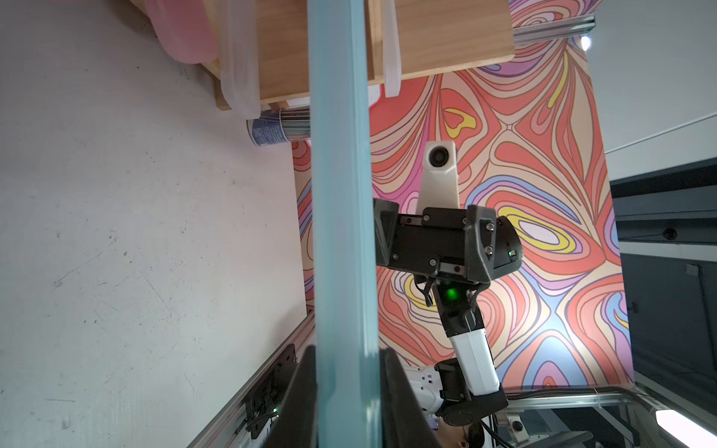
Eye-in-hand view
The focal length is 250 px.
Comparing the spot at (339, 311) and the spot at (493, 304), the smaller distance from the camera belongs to the spot at (339, 311).
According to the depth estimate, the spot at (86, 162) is 224mm from the camera.
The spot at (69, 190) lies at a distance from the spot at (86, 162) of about 29mm.
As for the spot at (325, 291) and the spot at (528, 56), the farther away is the spot at (528, 56).
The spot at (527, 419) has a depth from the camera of 755mm.
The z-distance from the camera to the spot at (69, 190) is 210mm.
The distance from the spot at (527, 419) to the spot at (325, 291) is 1017mm.
